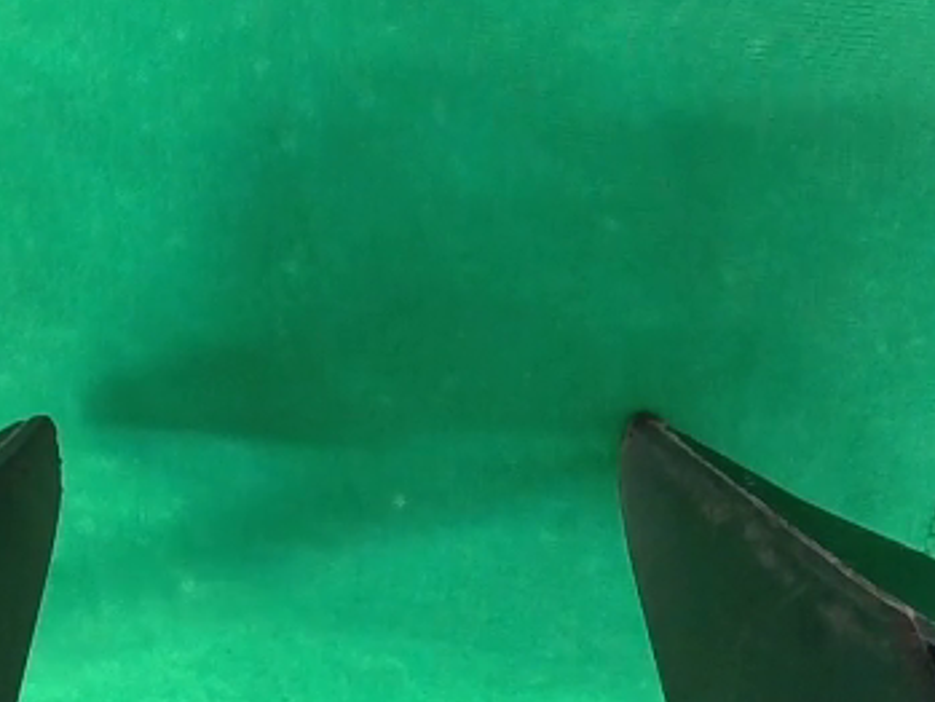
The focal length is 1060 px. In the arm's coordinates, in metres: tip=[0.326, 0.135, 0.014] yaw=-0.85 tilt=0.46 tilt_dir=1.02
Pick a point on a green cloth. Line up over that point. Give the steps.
Green cloth: pixel (341, 84)
Going straight down, the gripper lands at: (345, 424)
Error right in the image ≈ -0.001 m
Error up in the image ≈ 0.050 m
Image right, in the arm's axes = (cos(yaw), sin(yaw)) = (cos(-0.85), sin(-0.85)) = (0.660, -0.751)
Image up, in the arm's axes = (-sin(yaw), cos(yaw)) = (0.751, 0.660)
Move = error right * image right + error up * image up = -0.001 * (0.660, -0.751) + 0.050 * (0.751, 0.660) = (0.037, 0.034) m
Target = tip + move = (0.326, 0.135) + (0.037, 0.034) = (0.363, 0.169) m
Length of the move = sqrt(0.037^2 + 0.034^2) = 0.050 m
Lined up before the move (within 0.02 m)? 0.050 >= 0.02, so no
